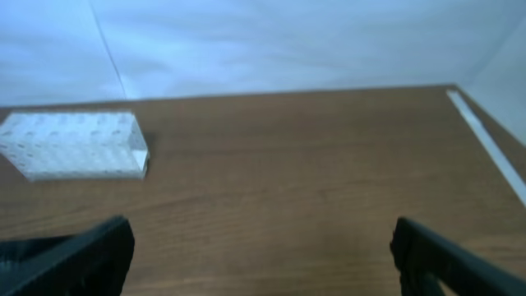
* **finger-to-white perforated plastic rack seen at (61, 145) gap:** 40.8 centimeters
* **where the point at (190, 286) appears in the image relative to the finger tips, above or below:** below
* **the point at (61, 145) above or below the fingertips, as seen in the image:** above
